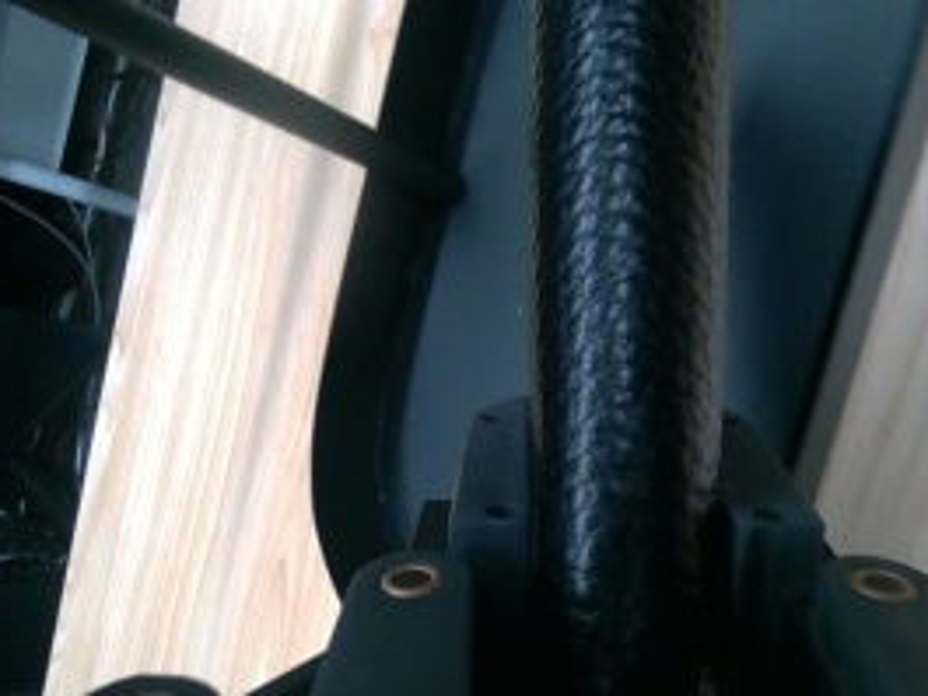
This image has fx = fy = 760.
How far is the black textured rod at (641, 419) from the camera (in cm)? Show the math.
Real span ≈ 2.0 cm
Opposite edges: (534, 418), (719, 420)
Span in the image = sqrt((719 - 534)^2 + (420 - 418)^2) = 185 px
Distance from the camera = focal length * real span / span in the image = 760 * 2.0 / 185 = 8.2 cm
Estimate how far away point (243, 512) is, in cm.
32.0
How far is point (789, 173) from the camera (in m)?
0.191
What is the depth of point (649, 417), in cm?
8.0
